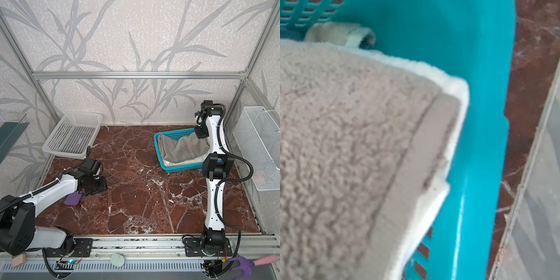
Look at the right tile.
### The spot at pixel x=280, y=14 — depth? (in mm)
147 mm

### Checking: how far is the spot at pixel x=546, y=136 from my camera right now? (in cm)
37.0 cm

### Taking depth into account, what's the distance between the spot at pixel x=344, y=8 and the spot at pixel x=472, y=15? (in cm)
5.8 cm

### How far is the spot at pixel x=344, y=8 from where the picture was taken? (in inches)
5.7 in

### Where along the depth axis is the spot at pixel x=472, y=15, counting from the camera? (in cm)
12.4 cm

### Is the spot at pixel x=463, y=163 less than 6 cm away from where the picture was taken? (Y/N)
N

